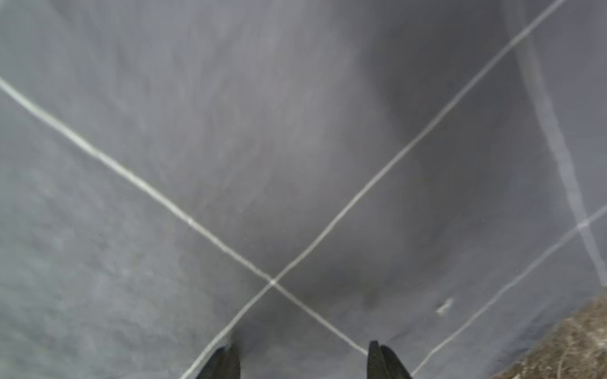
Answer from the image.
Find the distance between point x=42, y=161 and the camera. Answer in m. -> I'd estimate 0.07 meters.
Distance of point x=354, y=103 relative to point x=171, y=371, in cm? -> Best guess: 10 centimeters.
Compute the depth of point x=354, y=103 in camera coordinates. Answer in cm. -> Roughly 8 centimeters from the viewpoint.
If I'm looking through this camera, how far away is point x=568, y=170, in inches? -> Depth: 5 inches.
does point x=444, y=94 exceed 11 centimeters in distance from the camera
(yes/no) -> no
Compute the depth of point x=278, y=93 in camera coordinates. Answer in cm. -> Somewhere near 8 centimeters.
